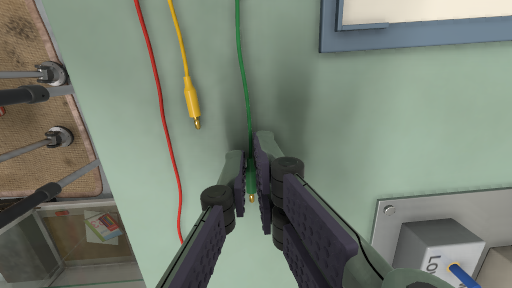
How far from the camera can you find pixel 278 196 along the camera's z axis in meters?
0.09

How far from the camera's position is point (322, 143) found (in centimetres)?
16.2

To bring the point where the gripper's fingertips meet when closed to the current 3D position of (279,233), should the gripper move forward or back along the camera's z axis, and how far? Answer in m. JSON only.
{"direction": "back", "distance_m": 0.033}

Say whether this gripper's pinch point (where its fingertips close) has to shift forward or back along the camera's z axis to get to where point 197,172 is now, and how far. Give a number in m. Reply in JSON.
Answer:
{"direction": "forward", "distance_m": 0.035}

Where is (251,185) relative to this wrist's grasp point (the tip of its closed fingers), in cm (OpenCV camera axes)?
(0.0, 1.1, 1.4)

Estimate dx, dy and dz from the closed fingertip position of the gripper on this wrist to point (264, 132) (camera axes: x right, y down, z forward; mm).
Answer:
(9, -26, 0)

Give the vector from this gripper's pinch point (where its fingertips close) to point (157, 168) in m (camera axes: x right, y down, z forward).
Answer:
(-0.076, 0.001, 0.032)

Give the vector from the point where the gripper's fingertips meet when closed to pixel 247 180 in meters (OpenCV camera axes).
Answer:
(-0.003, 0.008, 0.013)

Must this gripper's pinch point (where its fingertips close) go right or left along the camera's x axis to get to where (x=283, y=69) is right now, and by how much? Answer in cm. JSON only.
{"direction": "right", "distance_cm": 2.3}

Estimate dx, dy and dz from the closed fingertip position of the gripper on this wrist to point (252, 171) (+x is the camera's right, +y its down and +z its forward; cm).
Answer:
(0.1, 0.1, 1.0)

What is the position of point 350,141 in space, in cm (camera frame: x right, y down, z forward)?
(7.7, -0.2, 16.3)

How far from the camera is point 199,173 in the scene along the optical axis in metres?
0.16

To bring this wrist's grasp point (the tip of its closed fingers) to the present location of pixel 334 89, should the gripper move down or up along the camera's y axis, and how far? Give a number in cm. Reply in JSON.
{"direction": "up", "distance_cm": 5.8}

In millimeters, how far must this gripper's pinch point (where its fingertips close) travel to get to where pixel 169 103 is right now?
77

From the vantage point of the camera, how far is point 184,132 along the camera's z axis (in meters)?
0.15

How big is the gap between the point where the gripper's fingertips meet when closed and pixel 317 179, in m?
0.07

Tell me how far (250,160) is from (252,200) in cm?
3.3

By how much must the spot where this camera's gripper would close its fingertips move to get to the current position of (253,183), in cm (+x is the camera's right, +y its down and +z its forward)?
(0.2, 1.0, 1.4)
